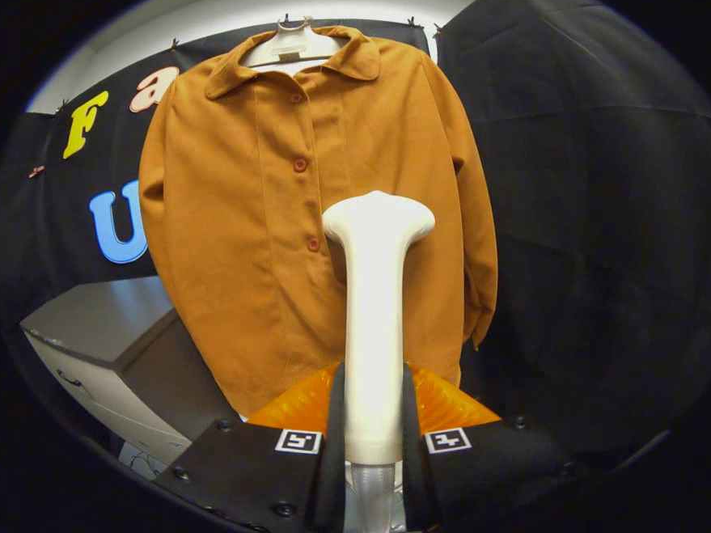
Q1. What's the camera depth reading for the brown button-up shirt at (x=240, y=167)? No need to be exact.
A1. 27cm, roughly.

